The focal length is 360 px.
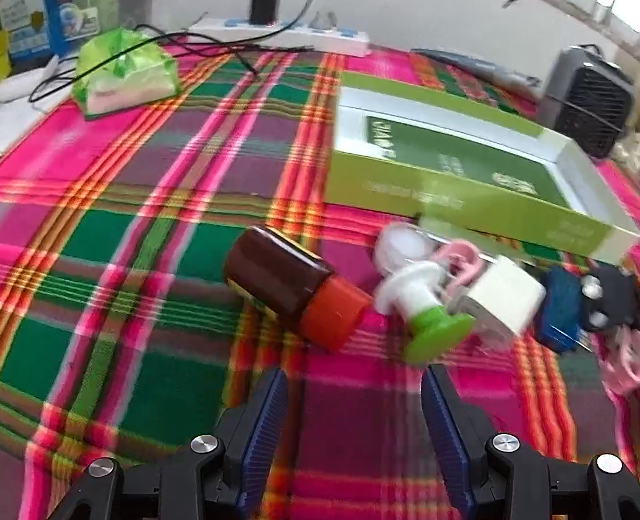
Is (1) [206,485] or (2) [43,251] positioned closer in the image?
(1) [206,485]

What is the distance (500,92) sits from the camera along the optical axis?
1.511 feet

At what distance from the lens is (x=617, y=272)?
0.164m

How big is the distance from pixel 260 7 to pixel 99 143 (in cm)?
32.3

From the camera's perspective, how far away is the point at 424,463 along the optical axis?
4.53 inches

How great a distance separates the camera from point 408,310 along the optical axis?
0.139 meters

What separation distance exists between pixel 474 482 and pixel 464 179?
0.158 meters

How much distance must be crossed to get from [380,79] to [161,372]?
273 mm

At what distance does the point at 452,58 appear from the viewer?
0.492m

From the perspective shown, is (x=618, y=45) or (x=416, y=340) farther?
(x=618, y=45)

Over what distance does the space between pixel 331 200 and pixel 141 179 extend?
120 millimetres

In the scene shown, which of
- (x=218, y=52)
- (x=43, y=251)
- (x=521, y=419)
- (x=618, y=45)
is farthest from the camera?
(x=618, y=45)

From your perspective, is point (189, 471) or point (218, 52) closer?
point (189, 471)

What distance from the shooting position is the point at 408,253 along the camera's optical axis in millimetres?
164

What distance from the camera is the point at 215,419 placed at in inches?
4.67

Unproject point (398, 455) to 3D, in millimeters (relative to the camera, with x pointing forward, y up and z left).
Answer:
(117, -72, -28)

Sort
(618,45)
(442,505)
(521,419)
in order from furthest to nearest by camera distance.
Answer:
(618,45) > (521,419) > (442,505)

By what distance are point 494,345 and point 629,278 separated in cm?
11.2

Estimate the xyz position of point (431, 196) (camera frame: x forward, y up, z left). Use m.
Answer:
(0.194, 0.036, -0.062)

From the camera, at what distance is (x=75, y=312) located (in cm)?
13.8

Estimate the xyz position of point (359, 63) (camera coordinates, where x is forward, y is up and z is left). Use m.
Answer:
(0.415, 0.255, -0.046)

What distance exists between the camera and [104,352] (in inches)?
5.07

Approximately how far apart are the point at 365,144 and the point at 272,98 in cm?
10.2
